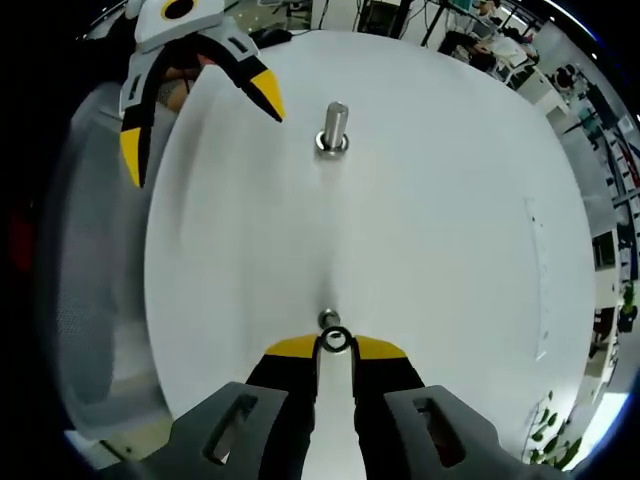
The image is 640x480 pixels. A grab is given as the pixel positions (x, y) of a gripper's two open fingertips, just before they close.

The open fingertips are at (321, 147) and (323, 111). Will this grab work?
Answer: Yes

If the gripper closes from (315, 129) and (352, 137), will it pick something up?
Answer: Yes

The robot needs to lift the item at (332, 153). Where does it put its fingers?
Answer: [[314, 123], [355, 137]]

